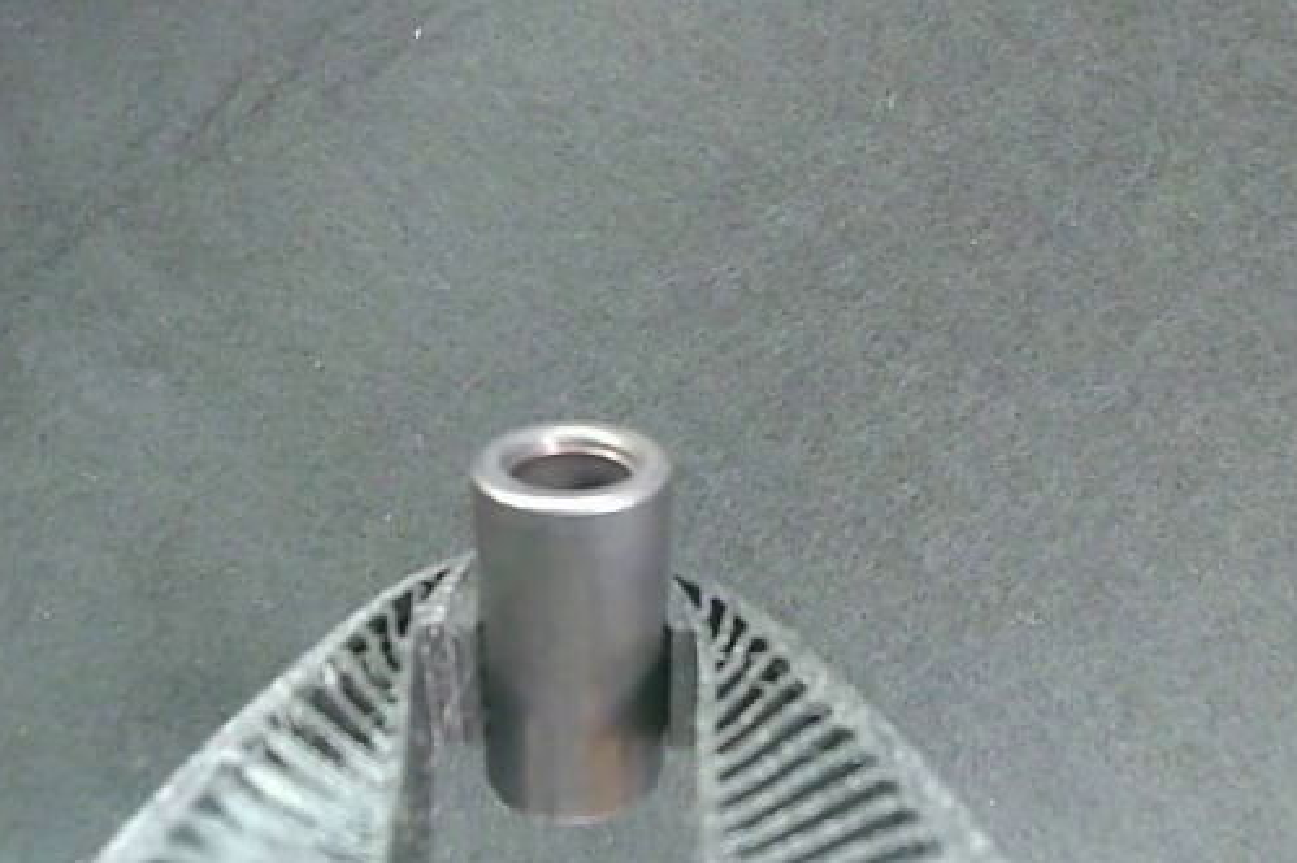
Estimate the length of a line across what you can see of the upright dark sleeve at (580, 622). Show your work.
True size ≈ 1.9 cm
Opposite edges: (479, 622), (666, 622)
Apparent size = 666 - 479 = 187 px
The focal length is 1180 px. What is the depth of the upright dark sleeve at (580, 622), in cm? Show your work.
Depth = focal length × true size / apparent size = 1180 × 1.9 / 187 = 12.0 cm
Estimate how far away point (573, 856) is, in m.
0.195
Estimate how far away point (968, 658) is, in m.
0.209
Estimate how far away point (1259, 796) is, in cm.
20.3
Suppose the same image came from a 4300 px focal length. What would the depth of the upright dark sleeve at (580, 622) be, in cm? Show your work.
Depth = focal length × true size / apparent size = 4300 × 1.9 / 187 = 43.7 cm
